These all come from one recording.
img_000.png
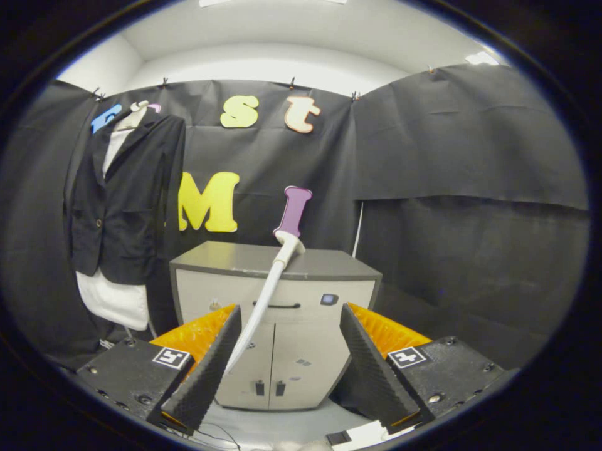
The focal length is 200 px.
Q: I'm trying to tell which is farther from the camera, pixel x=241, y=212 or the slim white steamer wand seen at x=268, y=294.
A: Pixel x=241, y=212.
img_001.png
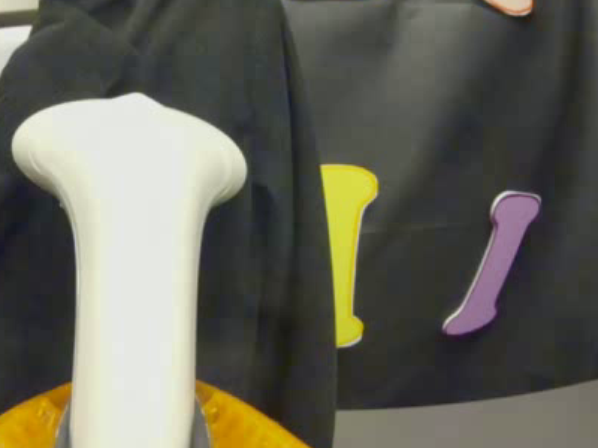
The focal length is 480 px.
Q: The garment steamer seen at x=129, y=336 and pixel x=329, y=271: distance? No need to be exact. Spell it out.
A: Nineteen centimetres.
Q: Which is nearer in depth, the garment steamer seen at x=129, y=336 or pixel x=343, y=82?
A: The garment steamer seen at x=129, y=336.
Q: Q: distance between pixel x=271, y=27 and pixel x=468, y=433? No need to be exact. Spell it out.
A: Fifty-one centimetres.
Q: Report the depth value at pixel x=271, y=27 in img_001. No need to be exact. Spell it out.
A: Twenty-eight centimetres.
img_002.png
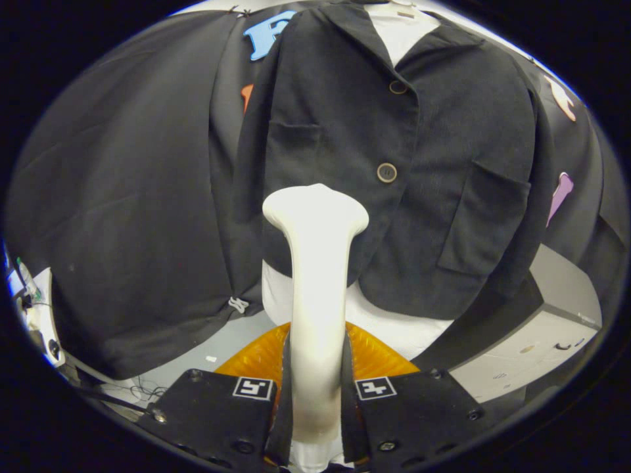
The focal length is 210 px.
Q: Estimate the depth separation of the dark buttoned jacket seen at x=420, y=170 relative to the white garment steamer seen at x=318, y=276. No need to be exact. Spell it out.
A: Eight centimetres.
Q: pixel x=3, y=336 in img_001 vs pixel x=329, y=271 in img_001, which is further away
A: Pixel x=329, y=271 in img_001.
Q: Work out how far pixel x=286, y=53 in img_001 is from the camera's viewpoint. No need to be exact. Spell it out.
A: Twenty-nine centimetres.
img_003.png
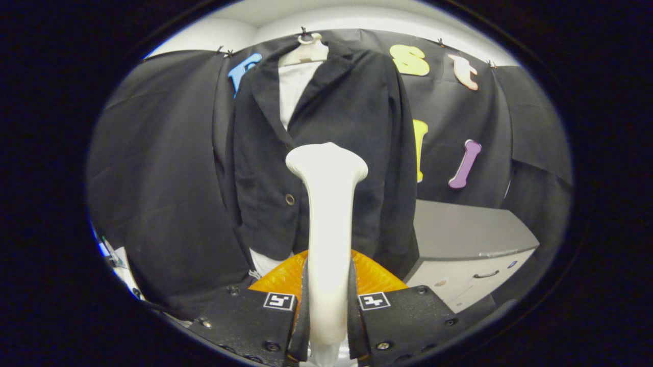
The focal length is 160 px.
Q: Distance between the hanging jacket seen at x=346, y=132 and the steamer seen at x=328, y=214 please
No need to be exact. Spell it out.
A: Twenty-one centimetres.
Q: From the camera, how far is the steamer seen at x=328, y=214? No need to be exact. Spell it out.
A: Thirteen centimetres.
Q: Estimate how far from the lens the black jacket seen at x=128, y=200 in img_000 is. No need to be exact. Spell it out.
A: Forty-one centimetres.
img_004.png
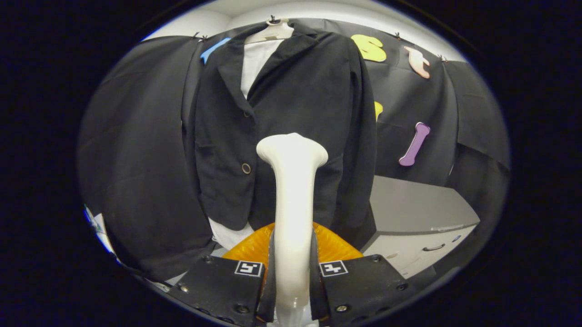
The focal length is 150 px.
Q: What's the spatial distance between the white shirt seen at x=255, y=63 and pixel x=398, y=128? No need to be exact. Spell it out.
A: Seventy centimetres.
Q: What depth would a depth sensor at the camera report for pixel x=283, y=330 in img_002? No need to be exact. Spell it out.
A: Twelve centimetres.
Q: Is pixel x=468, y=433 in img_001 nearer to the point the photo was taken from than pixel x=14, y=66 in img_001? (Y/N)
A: N.
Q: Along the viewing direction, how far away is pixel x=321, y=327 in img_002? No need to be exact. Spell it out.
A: Eleven centimetres.
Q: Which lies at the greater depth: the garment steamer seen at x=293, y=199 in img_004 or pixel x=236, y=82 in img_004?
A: Pixel x=236, y=82 in img_004.
